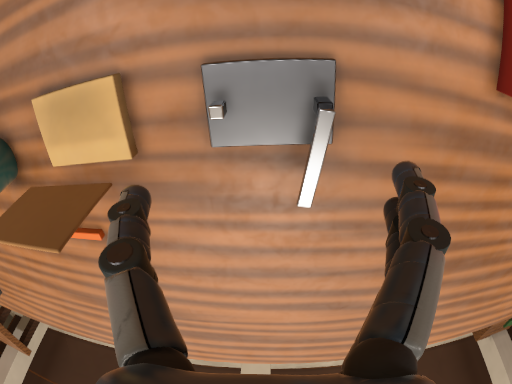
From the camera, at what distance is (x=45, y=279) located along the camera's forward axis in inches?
19.51

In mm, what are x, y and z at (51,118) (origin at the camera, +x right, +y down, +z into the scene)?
(-255, -92, 256)

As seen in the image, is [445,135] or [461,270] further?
[461,270]

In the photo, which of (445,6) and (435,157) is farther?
(435,157)

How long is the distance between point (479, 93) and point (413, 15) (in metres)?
0.13

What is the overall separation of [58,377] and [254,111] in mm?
3991

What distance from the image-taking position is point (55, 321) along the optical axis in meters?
0.65

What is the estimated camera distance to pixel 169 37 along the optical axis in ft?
0.74

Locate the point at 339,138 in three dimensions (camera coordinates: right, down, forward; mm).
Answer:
(92, -59, 279)

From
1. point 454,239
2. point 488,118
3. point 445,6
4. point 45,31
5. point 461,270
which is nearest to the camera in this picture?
point 445,6

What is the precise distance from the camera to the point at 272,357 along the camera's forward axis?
23.71 inches

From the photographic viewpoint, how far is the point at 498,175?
28.5cm

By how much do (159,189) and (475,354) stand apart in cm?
395.2

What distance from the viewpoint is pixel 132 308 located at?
60mm

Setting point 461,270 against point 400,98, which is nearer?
point 400,98

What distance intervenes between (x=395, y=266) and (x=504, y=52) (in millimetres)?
346

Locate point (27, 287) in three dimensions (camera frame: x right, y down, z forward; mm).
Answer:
(-673, 281, 544)

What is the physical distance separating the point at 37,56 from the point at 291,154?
0.35 m

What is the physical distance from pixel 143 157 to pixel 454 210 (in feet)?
1.45

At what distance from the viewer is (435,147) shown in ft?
0.90

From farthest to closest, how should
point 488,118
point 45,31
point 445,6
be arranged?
point 488,118
point 45,31
point 445,6

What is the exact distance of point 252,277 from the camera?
413mm

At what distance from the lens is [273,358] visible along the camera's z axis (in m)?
0.61
